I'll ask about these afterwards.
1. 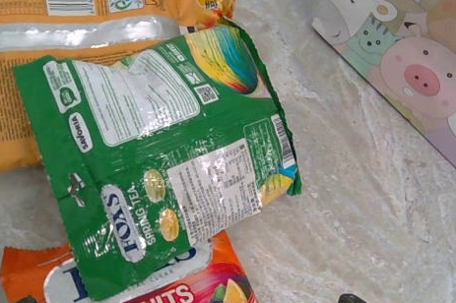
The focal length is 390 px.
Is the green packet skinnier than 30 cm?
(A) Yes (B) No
A
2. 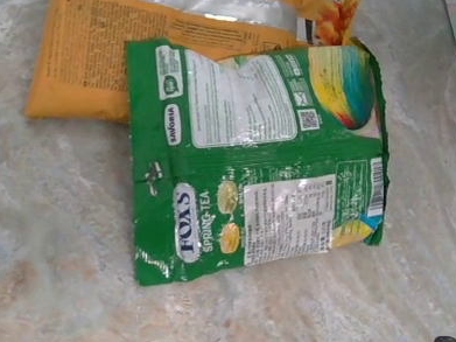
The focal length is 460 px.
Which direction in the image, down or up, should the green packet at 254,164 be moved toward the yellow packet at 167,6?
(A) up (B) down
A
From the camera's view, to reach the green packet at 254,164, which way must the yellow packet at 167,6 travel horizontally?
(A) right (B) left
A
